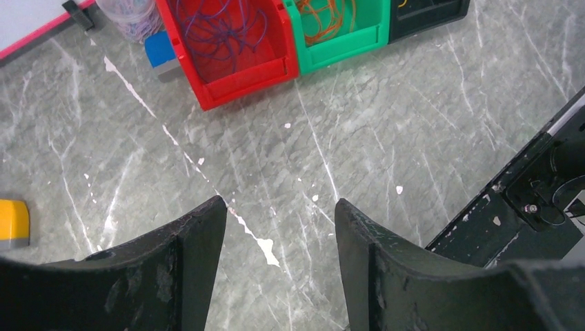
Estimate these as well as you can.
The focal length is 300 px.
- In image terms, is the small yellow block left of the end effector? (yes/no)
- Yes
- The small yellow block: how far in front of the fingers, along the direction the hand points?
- 6 cm forward.
